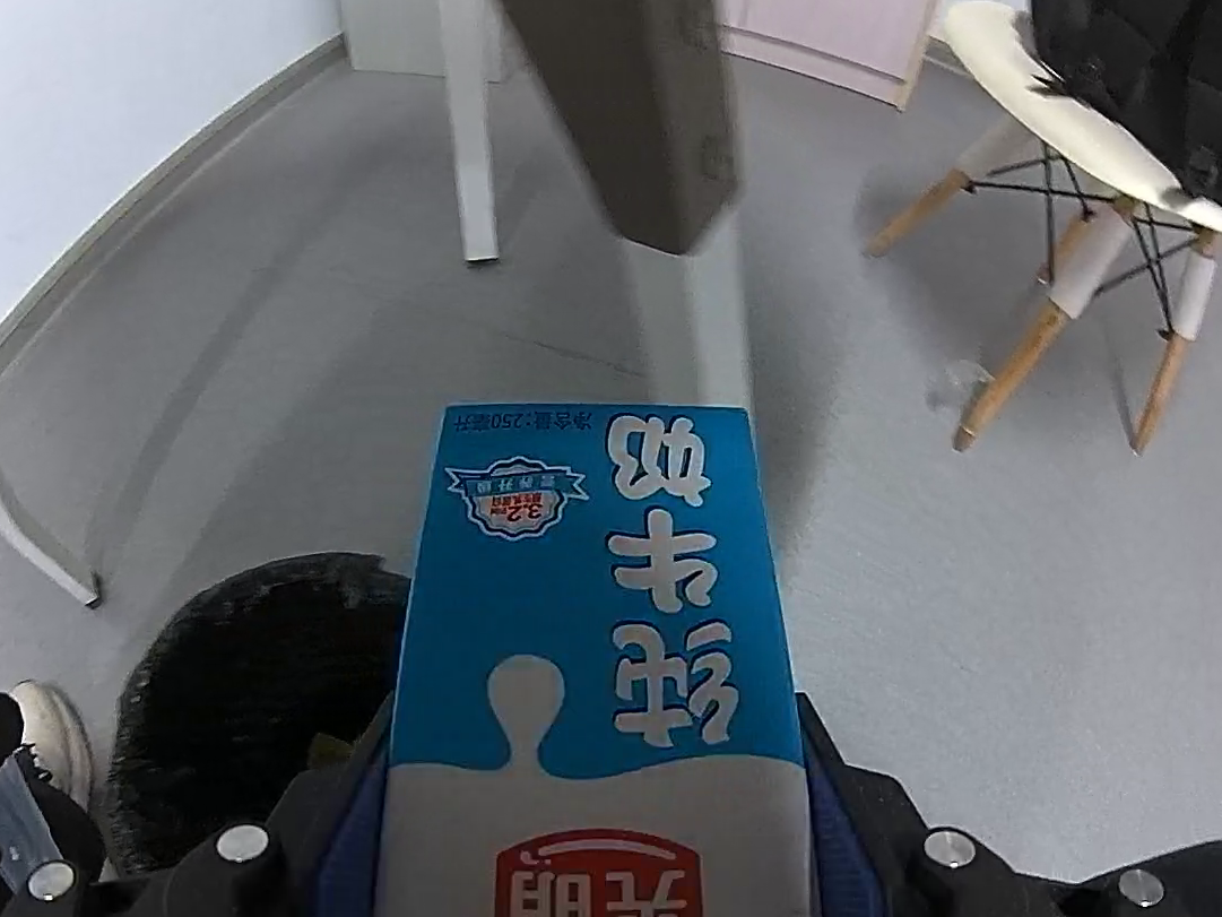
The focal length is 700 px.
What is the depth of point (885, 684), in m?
0.642
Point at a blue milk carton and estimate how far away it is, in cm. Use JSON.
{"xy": [596, 783], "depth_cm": 9.5}
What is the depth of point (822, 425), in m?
0.785
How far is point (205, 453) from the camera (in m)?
0.725
